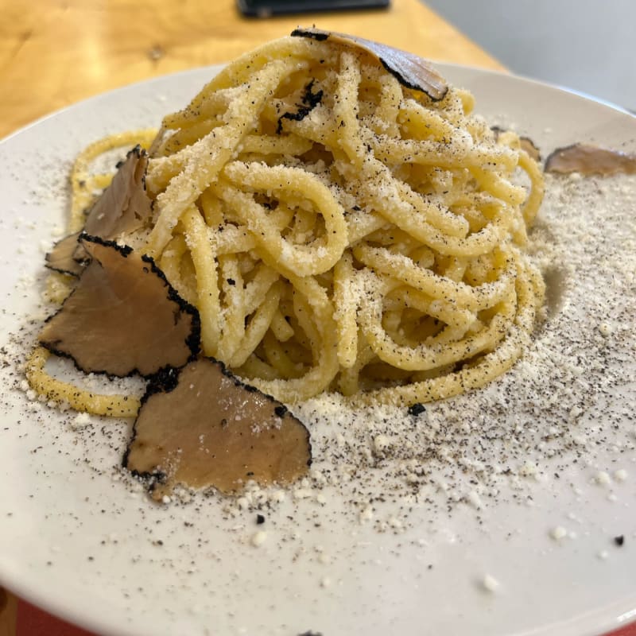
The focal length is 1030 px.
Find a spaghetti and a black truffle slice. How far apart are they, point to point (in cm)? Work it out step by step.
Spaghetti: at (341, 228), depth ≈ 25.6 cm
Black truffle slice: at (214, 434), depth ≈ 23.5 cm
Difference across the image ≈ 5.7 cm
Depth difference = 25.6 − 23.5 = 2.1 cm
Total distance = √(difference across the image² + depth difference²) = √(5.7² + 2.1²) = 6.1 cm
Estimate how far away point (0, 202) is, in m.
0.30
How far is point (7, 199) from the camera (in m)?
0.31
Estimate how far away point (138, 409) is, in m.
0.24
